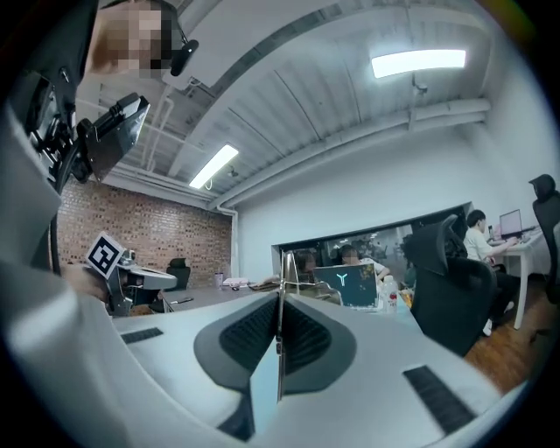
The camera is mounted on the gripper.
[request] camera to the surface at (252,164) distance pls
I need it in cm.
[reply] 234.6 centimetres
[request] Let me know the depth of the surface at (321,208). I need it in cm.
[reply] 212.5 centimetres
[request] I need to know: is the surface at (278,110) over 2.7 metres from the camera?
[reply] no
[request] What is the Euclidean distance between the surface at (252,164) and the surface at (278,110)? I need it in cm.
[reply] 113.3 centimetres
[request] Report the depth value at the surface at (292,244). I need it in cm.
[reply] 241.1 centimetres
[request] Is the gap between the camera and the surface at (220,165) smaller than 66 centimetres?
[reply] no
